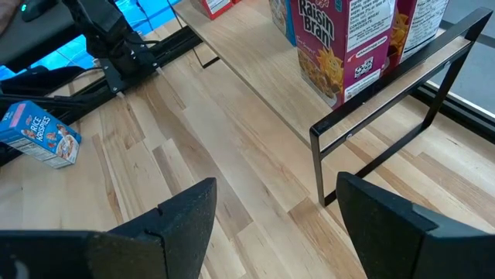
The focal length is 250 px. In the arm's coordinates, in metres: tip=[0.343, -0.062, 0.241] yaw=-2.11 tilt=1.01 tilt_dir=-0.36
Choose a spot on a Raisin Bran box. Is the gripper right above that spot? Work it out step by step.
Raisin Bran box: at (343, 27)
Going straight down, the gripper lands at: (315, 271)
Error right in the picture ≈ 0.048 m
Error up in the picture ≈ 0.102 m
Picture right, in the arm's axes = (cos(yaw), sin(yaw)) = (cos(-2.11), sin(-2.11)) = (-0.513, -0.858)
Picture up, in the arm's axes = (-sin(yaw), cos(yaw)) = (0.858, -0.513)
Move = error right × picture right + error up × picture up = 0.048 × (-0.513, -0.858) + 0.102 × (0.858, -0.513) = (0.063, -0.094) m
Goal = tip + move = (0.343, -0.062) + (0.063, -0.094) = (0.406, -0.156) m
Length of the move = √(0.063² + (-0.094)²) = 0.113 m
Lined up (within 0.02 m)? 0.113 ≥ 0.02, so no
